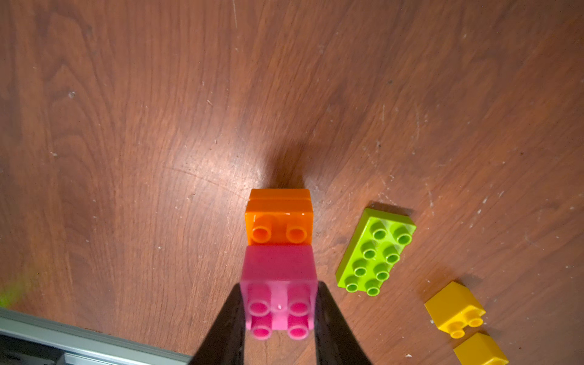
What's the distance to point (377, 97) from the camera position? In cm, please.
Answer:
Around 11 centimetres.
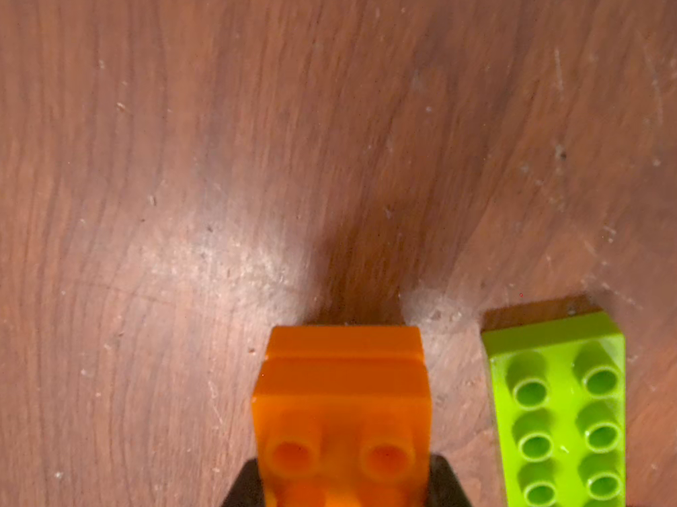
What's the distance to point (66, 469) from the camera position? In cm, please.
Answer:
Around 15 centimetres.
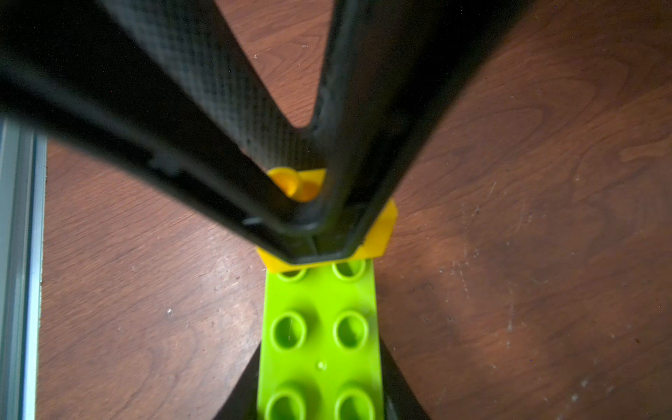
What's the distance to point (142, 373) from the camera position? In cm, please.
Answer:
Around 13 centimetres.
